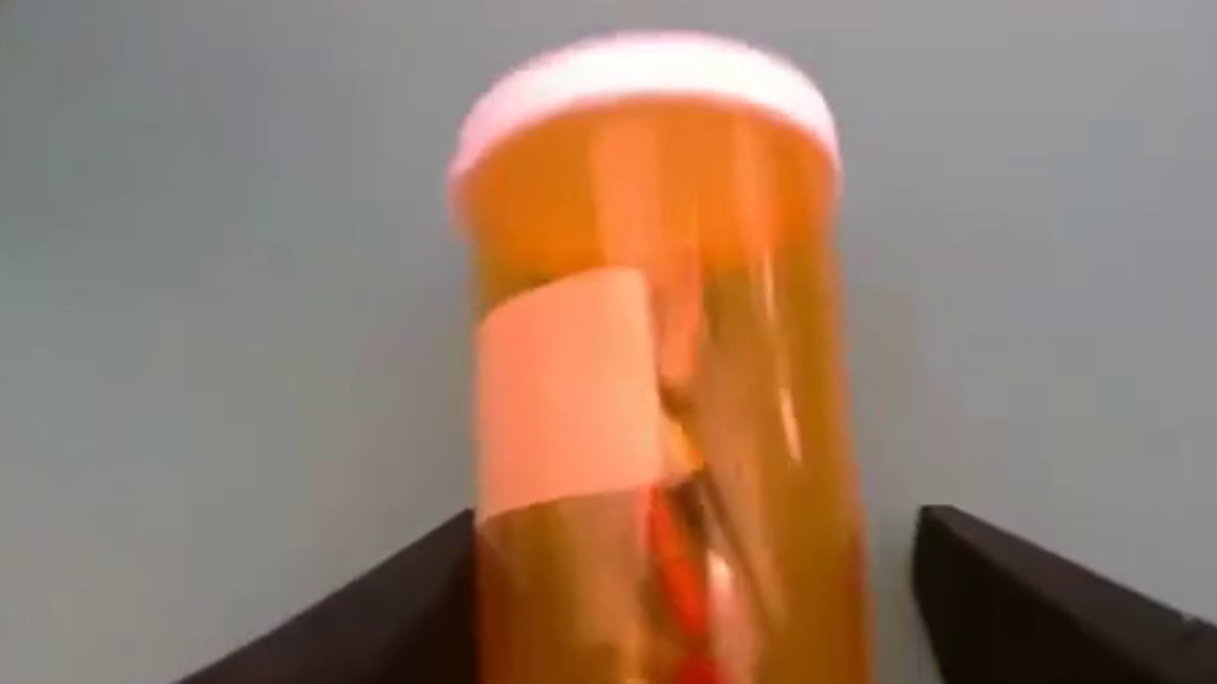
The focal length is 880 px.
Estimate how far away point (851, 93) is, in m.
0.141
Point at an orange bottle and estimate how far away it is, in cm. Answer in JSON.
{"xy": [675, 612], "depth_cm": 7.8}
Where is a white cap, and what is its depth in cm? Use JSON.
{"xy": [631, 63], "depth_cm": 8.9}
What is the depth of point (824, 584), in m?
0.084
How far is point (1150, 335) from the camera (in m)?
0.126
